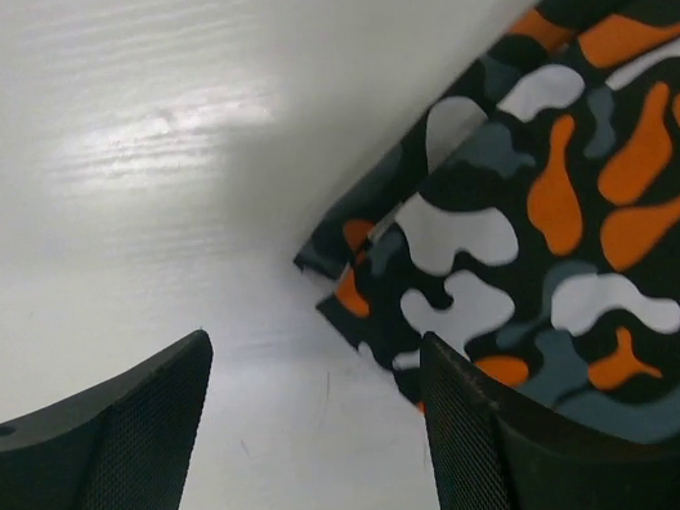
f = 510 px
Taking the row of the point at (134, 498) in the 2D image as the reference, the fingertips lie above it.
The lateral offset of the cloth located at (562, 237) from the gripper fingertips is 9.3 centimetres to the right.
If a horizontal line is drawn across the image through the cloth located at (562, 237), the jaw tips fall below it.
